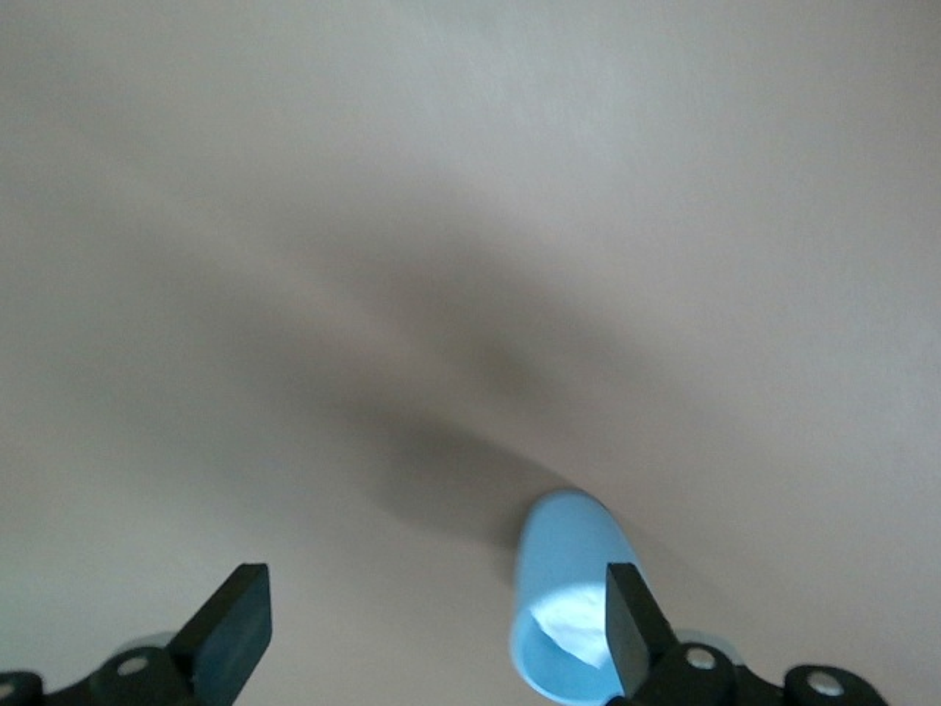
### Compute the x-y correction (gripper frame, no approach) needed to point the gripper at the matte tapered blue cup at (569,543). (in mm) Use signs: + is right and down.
(61, 49)

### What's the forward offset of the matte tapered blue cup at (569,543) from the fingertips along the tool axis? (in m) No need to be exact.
0.14

